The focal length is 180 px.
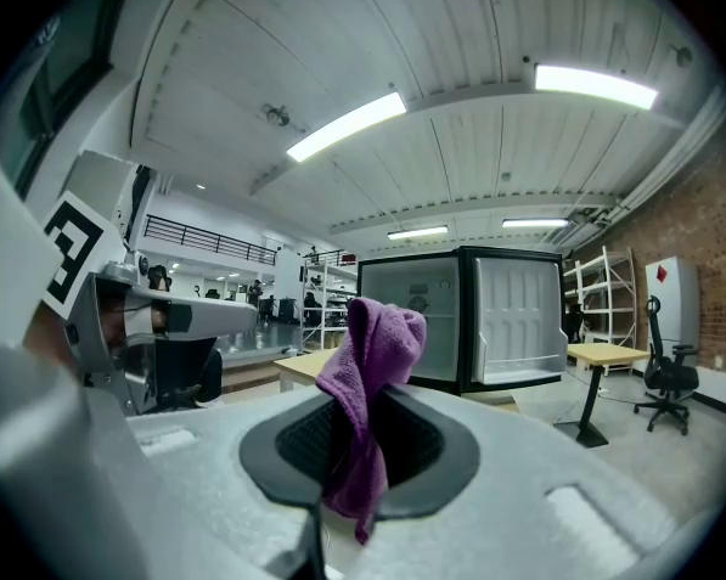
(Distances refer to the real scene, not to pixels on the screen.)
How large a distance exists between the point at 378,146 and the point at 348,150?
35.4 centimetres

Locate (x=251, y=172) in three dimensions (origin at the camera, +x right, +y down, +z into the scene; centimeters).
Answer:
(-156.8, -164.7, 208.3)

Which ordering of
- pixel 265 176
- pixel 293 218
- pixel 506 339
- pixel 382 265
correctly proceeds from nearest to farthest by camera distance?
pixel 506 339 → pixel 382 265 → pixel 265 176 → pixel 293 218

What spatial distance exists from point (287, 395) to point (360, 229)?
3804 mm

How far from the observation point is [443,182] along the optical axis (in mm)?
2304

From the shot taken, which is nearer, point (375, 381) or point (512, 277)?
point (375, 381)

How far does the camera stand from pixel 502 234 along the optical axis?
11.208 feet

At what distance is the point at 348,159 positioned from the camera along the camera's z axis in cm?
199.0

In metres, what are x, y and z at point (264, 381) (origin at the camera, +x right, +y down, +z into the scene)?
(-1.383, 1.278, 2.252)

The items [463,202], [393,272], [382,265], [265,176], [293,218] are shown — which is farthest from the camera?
[293,218]

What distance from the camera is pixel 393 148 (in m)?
1.792

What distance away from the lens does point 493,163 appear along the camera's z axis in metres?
1.748

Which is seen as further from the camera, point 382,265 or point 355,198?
point 355,198

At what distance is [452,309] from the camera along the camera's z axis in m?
0.731

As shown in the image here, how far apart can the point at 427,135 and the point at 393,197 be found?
1.259m

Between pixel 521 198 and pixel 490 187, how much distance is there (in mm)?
612

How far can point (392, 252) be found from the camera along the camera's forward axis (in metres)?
4.987

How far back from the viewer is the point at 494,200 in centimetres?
242.9

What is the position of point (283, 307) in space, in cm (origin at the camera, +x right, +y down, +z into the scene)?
(-213.5, 46.1, 473.8)

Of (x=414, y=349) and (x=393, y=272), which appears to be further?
(x=393, y=272)

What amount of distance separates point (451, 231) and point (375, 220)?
1.712 metres

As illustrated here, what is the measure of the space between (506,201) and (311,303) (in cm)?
413.7

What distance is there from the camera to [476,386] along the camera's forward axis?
0.454 metres
